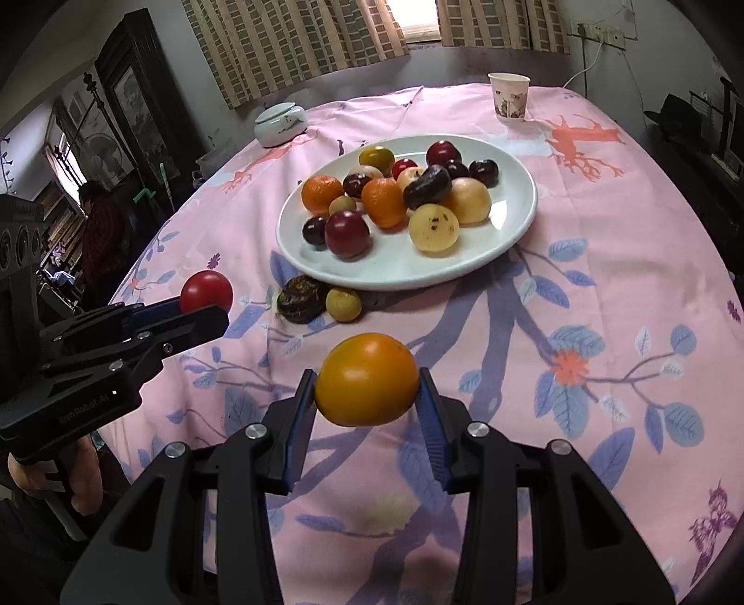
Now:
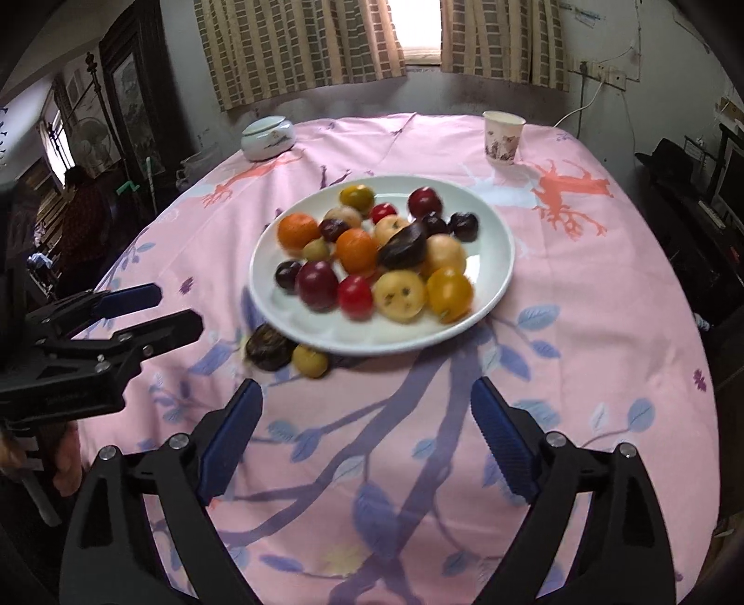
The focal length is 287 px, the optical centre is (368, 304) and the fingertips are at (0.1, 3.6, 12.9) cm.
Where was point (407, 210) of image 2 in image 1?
[427, 162]
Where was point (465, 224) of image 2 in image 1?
[485, 169]
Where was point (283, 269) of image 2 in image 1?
[311, 224]
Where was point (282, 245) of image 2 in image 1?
[307, 206]
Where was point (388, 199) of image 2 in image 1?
[407, 156]
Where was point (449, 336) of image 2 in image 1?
[482, 262]
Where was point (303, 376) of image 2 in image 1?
[338, 322]
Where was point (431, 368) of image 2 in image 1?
[468, 302]
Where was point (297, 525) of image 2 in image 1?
[336, 479]
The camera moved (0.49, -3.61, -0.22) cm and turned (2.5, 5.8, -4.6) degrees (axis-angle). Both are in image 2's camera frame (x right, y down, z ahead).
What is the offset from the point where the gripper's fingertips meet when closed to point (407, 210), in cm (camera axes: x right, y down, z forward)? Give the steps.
Same point in image 1: (427, 162)
Lens distortion: too large to triangulate
Estimated depth ≈ 32.3 cm
Right of the camera ≈ 4.6 cm
Down from the camera ≈ -11.1 cm
Offset = (right, down, depth) − fingertips = (4.6, -11.1, 32.3) − (0.1, 3.6, 12.9) = (4.5, -14.7, 19.4) cm
Between the fingers? no
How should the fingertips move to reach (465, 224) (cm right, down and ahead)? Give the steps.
Same point in image 1: (485, 169)
Lens distortion: too large to triangulate
Estimated depth ≈ 26.7 cm
Right of the camera ≈ 9.7 cm
Down from the camera ≈ -8.0 cm
Offset = (right, down, depth) − fingertips = (9.7, -8.0, 26.7) − (0.1, 3.6, 12.9) = (9.6, -11.6, 13.8) cm
Between the fingers? no
